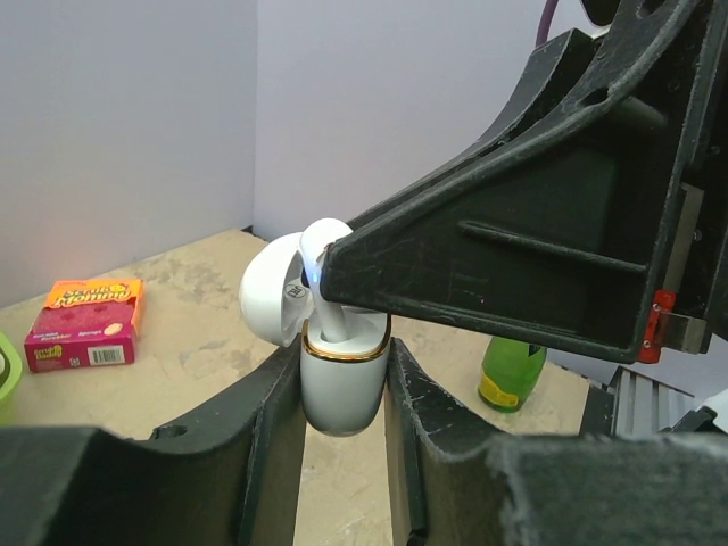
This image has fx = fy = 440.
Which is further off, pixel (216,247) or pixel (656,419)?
It would be pixel (216,247).
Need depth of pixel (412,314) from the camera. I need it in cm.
It's 10.4 centimetres away.
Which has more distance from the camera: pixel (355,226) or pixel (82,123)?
Pixel (82,123), it's more distant.
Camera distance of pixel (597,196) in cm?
Roughly 11.4 centimetres from the viewpoint.
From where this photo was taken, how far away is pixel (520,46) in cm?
It's about 57.5 centimetres away.
